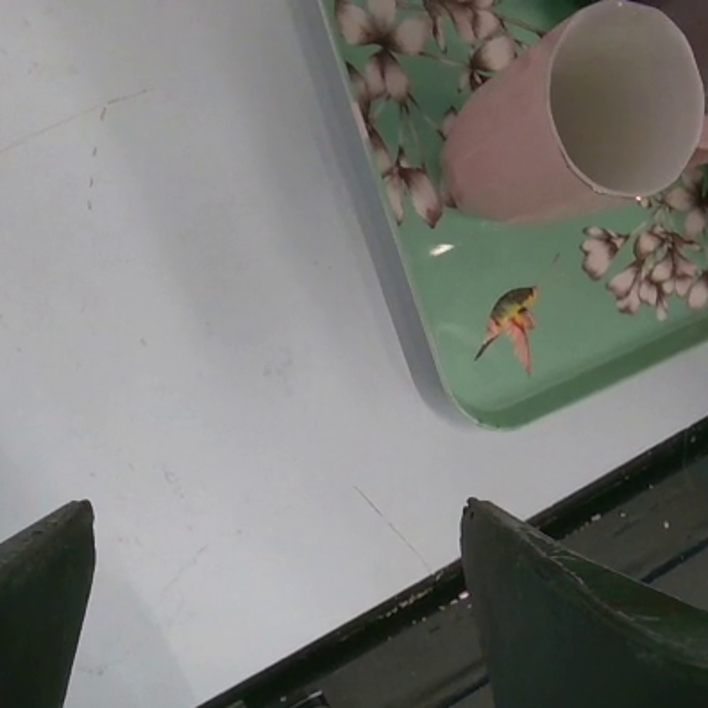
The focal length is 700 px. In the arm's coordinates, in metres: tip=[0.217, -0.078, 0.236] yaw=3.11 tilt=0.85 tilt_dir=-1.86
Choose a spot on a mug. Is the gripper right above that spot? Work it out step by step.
Mug: at (594, 120)
Spot straight below the gripper: (163, 442)
Error right in the picture ~ 0.209 m
Error up in the picture ~ 0.161 m
Picture right, in the arm's axes = (cos(yaw), sin(yaw)) = (cos(3.11), sin(3.11)) = (-1.000, 0.032)
Picture up, in the arm's axes = (-sin(yaw), cos(yaw)) = (-0.032, -1.000)
Move = error right * picture right + error up * picture up = 0.209 * (-1.000, 0.032) + 0.161 * (-0.032, -1.000) = (-0.214, -0.154) m
Goal = tip + move = (0.217, -0.078) + (-0.214, -0.154) = (0.003, -0.232) m
Length of the move = sqrt((-0.214)**2 + (-0.154)**2) = 0.264 m
Lined up (within 0.02 m)? 0.264 >= 0.02, so no
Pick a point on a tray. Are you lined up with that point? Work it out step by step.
Tray: at (642, 281)
Spot straight below the gripper: (163, 442)
Error right in the picture ~ 0.304 m
Error up in the picture ~ 0.094 m
Picture right, in the arm's axes = (cos(yaw), sin(yaw)) = (cos(3.11), sin(3.11)) = (-1.000, 0.032)
Picture up, in the arm's axes = (-sin(yaw), cos(yaw)) = (-0.032, -1.000)
Move = error right * picture right + error up * picture up = 0.304 * (-1.000, 0.032) + 0.094 * (-0.032, -1.000) = (-0.307, -0.084) m
Goal = tip + move = (0.217, -0.078) + (-0.307, -0.084) = (-0.090, -0.162) m
Length of the move = sqrt((-0.307)**2 + (-0.084)**2) = 0.318 m
Lined up (within 0.02 m)? 0.318 >= 0.02, so no
